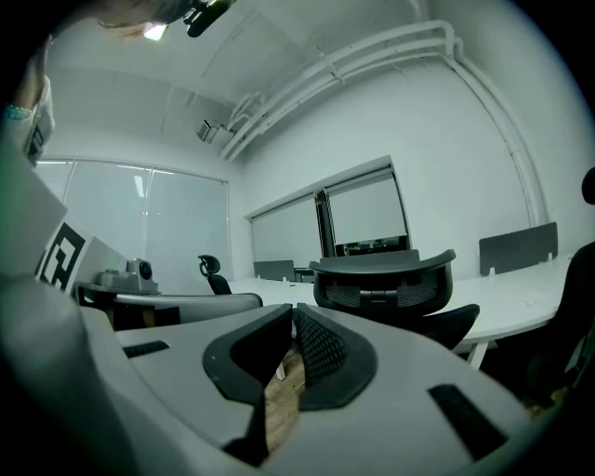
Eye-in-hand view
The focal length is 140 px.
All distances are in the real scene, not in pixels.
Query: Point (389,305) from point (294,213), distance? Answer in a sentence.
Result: A straight line from point (389,305) to point (294,213) would be 1.57 m long.
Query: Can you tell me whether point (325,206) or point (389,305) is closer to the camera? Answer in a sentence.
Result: In the depth comparison of point (325,206) and point (389,305), the closer one is point (389,305).
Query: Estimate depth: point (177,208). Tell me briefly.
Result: The depth of point (177,208) is 1.53 m.
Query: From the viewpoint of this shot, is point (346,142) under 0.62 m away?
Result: No
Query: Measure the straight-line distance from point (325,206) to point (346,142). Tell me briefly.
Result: Between point (325,206) and point (346,142), the distance is 0.67 m.
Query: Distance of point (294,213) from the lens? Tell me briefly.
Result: The camera sees point (294,213) at a depth of 1.69 m.
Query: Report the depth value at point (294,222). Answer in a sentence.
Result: From the viewpoint of this photo, point (294,222) is 1.69 m away.
